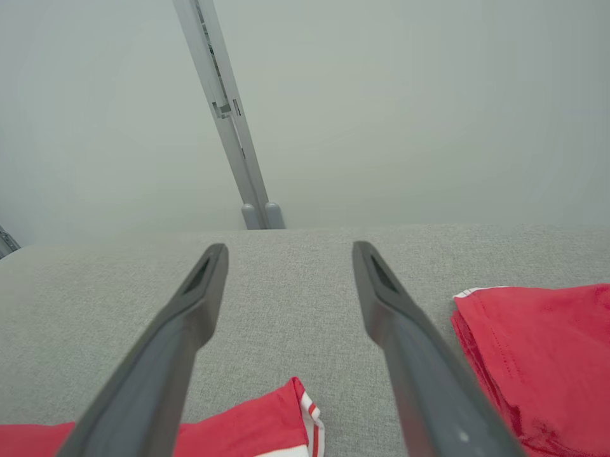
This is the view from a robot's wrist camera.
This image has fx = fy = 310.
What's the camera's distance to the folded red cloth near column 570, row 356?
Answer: Around 21.1 cm
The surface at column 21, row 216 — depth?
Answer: Around 102.4 cm
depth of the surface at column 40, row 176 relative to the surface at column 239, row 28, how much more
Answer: Around 30.8 cm
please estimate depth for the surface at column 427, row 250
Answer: Around 38.8 cm
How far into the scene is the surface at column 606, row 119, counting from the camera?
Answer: Around 59.2 cm
